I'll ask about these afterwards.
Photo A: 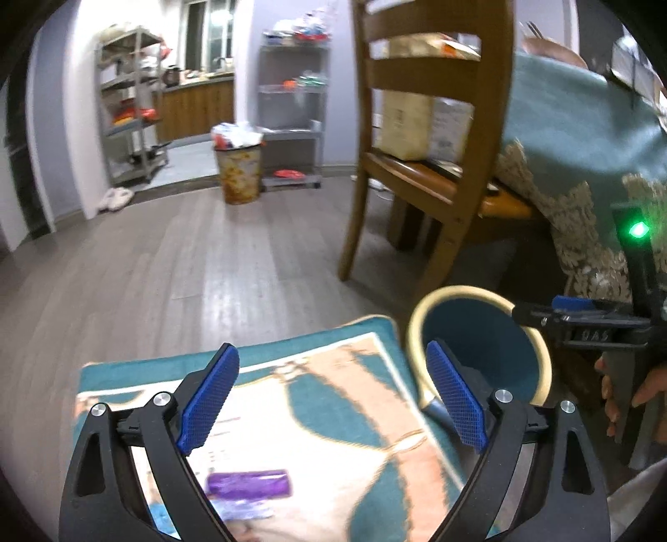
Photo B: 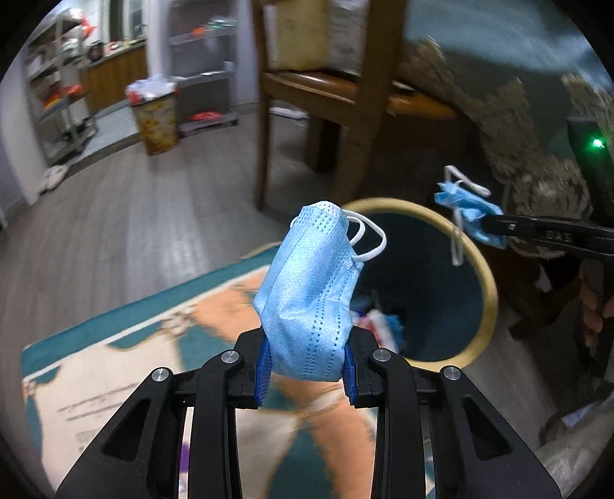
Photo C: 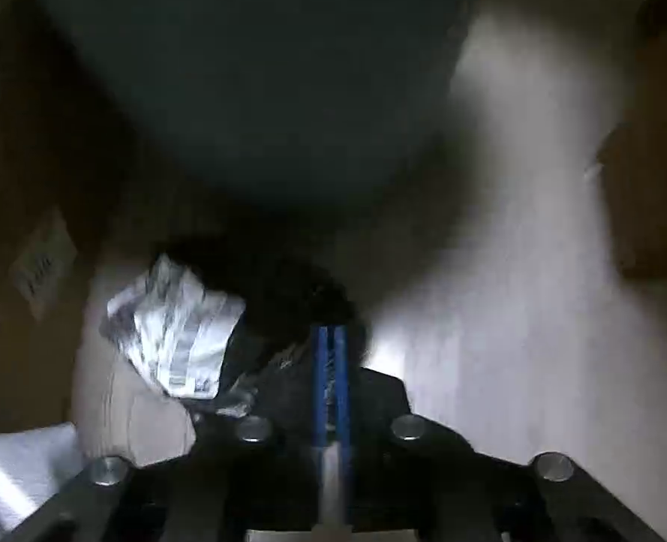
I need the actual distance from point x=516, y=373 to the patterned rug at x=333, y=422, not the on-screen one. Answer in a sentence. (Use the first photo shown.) Point x=516, y=373 and the patterned rug at x=333, y=422 sit about 0.346 m from each other.
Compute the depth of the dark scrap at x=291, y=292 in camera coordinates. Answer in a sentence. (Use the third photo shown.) Relative to the camera, the dark scrap at x=291, y=292 sits at a depth of 0.263 m.
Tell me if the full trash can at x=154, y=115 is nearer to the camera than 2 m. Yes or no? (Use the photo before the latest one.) Yes
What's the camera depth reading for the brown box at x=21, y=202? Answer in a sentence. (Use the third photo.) From the look of it, the brown box at x=21, y=202 is 0.197 m from the camera.
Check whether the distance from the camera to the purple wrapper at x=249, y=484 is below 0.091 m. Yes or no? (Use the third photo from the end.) No
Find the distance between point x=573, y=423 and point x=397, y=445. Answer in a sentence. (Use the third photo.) A straight line from point x=573, y=423 to point x=397, y=445 would be 0.218 m long.
